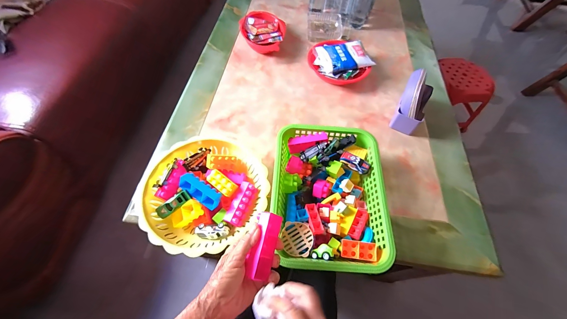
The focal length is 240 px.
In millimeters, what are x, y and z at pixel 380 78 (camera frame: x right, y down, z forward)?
(306, -258, 762)

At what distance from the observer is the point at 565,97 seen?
4.121 feet

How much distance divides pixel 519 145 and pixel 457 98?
753 mm

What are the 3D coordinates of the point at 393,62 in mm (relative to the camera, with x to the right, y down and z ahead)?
(370, -325, 808)

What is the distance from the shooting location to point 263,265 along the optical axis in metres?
0.339

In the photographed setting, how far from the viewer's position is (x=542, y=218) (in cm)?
119.8

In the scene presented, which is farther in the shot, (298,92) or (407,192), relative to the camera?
(298,92)

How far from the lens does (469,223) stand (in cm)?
53.3

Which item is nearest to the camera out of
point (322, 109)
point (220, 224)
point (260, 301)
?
point (260, 301)

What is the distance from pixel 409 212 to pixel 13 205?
1.033 meters

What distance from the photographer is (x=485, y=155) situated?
5.358 ft

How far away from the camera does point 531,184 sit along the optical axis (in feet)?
4.292

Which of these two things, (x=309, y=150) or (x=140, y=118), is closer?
(x=309, y=150)

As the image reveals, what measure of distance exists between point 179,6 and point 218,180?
4.214 ft

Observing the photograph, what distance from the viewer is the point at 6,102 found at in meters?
0.741

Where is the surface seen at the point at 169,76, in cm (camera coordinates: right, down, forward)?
(-56.0, -40.7, 118.4)

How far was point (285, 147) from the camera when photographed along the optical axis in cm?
54.5

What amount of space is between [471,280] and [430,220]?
142.4 cm

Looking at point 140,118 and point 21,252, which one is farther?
point 140,118

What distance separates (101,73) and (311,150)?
0.840 m

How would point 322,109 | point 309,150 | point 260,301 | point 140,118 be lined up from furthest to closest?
point 140,118 → point 322,109 → point 309,150 → point 260,301

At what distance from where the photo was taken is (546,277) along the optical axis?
3.446 ft

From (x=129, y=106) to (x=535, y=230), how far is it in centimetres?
203.4
